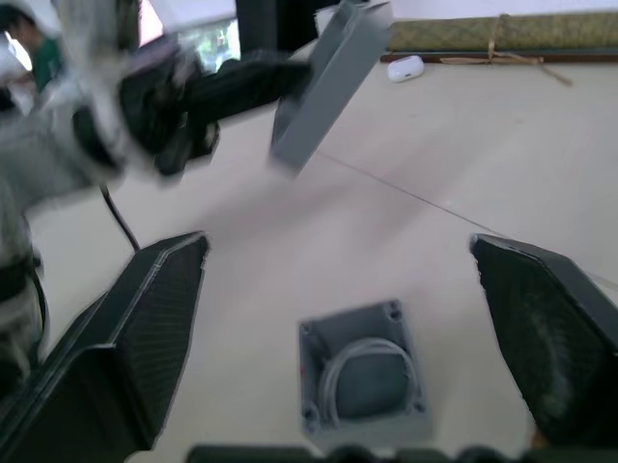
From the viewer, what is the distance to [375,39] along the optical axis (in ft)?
0.68

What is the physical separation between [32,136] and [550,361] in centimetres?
28.2

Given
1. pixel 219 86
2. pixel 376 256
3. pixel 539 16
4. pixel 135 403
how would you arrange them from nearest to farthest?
1. pixel 135 403
2. pixel 219 86
3. pixel 376 256
4. pixel 539 16

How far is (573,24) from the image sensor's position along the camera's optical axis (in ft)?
1.52

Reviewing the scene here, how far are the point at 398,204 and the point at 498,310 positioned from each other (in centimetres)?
29.6

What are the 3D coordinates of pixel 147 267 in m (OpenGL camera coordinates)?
(-0.031, -0.008, -0.072)

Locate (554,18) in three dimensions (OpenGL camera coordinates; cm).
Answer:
(31.8, 26.8, -47.8)

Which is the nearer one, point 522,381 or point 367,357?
point 522,381

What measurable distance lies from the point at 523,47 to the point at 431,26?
15.8 cm

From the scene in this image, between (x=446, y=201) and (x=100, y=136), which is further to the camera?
(x=446, y=201)

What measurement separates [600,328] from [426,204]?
31.3 cm

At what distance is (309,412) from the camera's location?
0.662 ft

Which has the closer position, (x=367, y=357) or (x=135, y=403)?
(x=135, y=403)

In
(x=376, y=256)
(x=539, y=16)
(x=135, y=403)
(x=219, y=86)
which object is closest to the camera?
(x=135, y=403)

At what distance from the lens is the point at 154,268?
0.07m

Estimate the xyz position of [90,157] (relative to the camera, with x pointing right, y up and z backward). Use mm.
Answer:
(-141, 45, -242)

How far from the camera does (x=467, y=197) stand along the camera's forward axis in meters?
0.35

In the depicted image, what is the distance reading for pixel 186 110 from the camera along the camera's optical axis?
22.4 cm

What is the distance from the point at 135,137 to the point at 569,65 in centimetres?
49.8

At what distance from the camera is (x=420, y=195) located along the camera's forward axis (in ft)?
1.23

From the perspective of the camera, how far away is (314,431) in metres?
0.20

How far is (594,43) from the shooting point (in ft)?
1.47

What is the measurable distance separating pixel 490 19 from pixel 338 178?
348 millimetres
